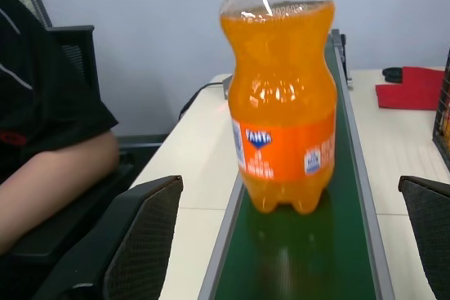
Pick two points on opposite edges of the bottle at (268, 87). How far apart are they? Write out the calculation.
Real span ≈ 5.7 cm
Endpoints: (230, 88), (334, 86)
Span in pixels = √((334 − 230)² + (88 − 86)²) = 104 px
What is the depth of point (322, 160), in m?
0.182
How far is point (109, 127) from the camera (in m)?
0.524
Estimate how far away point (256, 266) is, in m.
0.165
